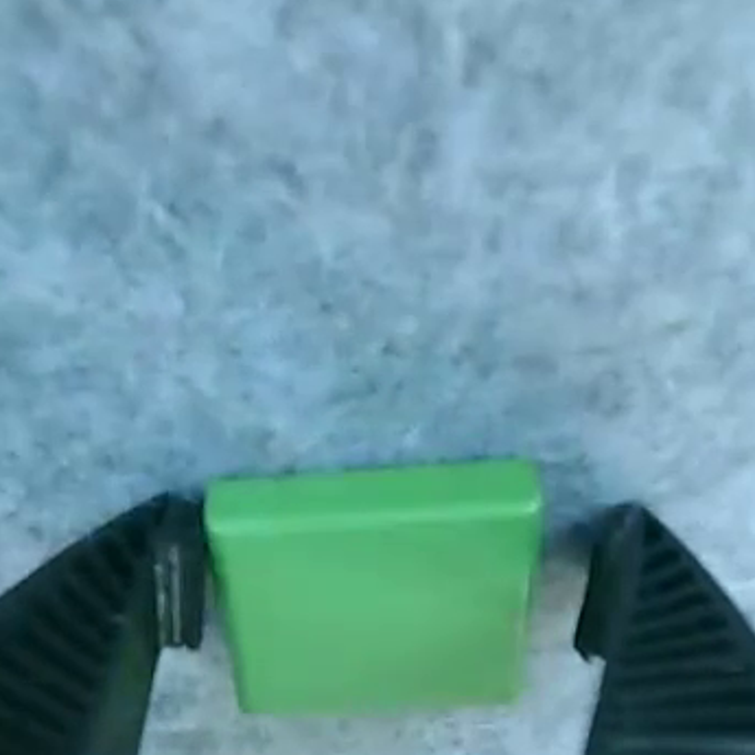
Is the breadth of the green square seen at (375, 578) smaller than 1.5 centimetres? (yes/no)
no
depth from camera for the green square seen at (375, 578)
0.108 metres
